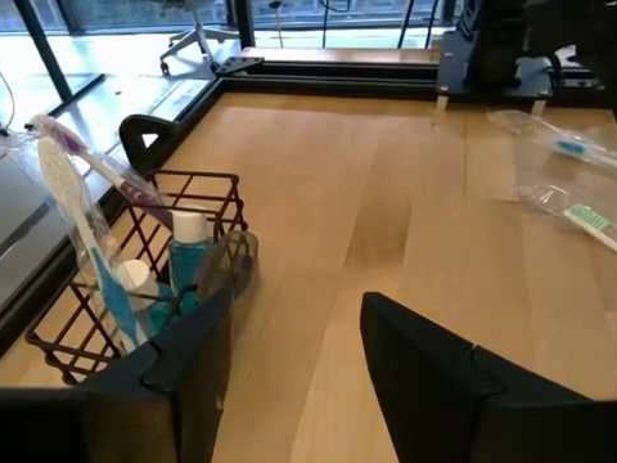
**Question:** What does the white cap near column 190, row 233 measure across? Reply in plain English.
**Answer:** The white cap near column 190, row 233 is roughly 2.1 cm across.

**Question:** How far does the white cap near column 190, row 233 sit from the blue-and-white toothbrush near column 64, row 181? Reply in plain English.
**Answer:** The segment joining the blue-and-white toothbrush near column 64, row 181 and the white cap near column 190, row 233 has a length of 10.0 cm.

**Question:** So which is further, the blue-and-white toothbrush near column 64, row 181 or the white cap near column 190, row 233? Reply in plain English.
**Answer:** Out of the blue-and-white toothbrush near column 64, row 181 and the white cap near column 190, row 233, the one further from the camera is the white cap.

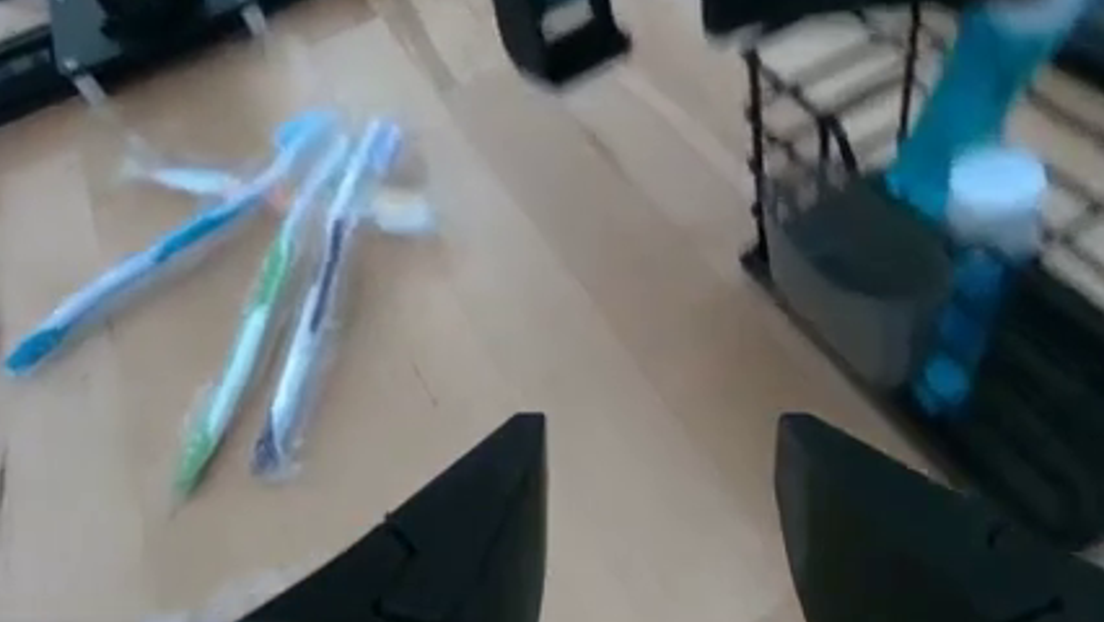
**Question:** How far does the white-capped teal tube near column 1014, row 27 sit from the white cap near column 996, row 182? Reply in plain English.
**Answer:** The segment joining the white cap near column 996, row 182 and the white-capped teal tube near column 1014, row 27 has a length of 3.9 cm.

